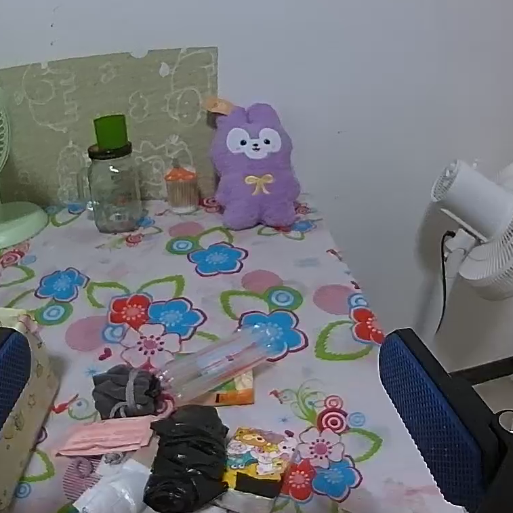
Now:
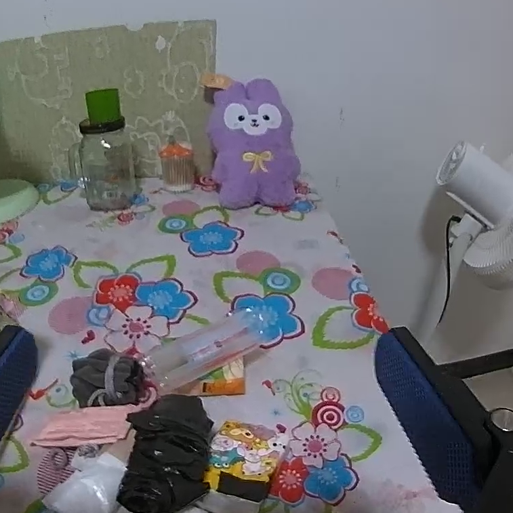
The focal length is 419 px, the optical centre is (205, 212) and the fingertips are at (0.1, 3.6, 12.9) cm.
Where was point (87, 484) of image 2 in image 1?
[115, 487]
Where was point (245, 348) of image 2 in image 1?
[254, 361]
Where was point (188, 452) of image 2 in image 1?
[208, 455]
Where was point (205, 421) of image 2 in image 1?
[221, 428]
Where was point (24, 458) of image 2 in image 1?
[50, 467]
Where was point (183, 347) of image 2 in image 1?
[197, 361]
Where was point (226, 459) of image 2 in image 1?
[241, 461]
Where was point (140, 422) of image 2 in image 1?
[163, 429]
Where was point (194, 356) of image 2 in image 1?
[207, 369]
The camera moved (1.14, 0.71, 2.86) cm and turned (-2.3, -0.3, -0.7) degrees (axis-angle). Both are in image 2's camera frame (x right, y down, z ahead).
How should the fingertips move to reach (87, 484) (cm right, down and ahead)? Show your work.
Same point in image 1: (115, 487)
Lens distortion: too large to triangulate
Depth by eye ≈ 20.9 cm
Right of the camera ≈ -7.2 cm
Down from the camera ≈ 16.6 cm
Offset = (right, down, depth) − fingertips = (-7.2, 16.6, 20.9) − (0.1, 3.6, 12.9) = (-7.3, 13.0, 8.0) cm
Is that point where the fingertips would close? no
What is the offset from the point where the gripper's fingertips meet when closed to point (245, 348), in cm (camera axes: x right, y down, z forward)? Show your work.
Same point in image 1: (254, 361)
Lens distortion: small
Without the rotation = (254, 361) rotated by (2.3, 0.3, 0.7) degrees = (254, 343)
Disparity in x = 254 − 245 = 9 px, too small to triangulate
Depth by eye ≈ 32.5 cm
Right of the camera ≈ 3.2 cm
Down from the camera ≈ 11.0 cm
Offset = (right, down, depth) − fingertips = (3.2, 11.0, 32.5) − (0.1, 3.6, 12.9) = (3.1, 7.4, 19.6) cm
Is that point where the fingertips would close? no
